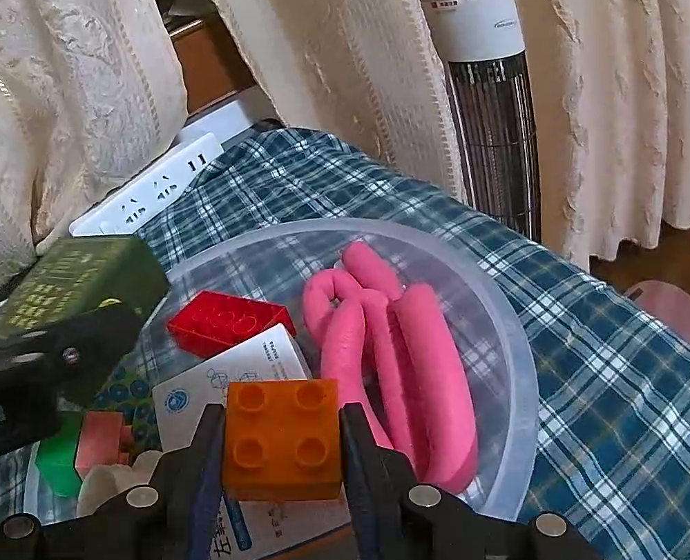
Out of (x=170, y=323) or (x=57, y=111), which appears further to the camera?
(x=57, y=111)

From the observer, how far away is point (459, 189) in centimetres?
51.4

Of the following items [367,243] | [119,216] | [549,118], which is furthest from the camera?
[549,118]

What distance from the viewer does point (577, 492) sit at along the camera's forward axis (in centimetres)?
11.6

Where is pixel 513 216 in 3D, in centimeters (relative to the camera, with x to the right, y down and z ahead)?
(26.0, -9.8, 61.5)

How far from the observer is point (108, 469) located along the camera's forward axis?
0.12m

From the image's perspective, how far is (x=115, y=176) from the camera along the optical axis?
0.36 metres

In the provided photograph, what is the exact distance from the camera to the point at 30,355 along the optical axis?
0.08 meters

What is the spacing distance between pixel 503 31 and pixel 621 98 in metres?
0.56

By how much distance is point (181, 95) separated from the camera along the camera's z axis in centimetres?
37.9

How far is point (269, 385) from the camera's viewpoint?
0.11 metres

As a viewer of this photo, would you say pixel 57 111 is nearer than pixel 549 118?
Yes

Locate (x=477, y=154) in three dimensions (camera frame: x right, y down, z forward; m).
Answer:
(0.179, -0.167, 0.532)

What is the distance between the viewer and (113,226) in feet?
1.25

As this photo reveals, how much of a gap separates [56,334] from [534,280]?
196 millimetres

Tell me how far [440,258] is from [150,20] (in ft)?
1.17

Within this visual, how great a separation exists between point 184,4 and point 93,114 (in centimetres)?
24.3
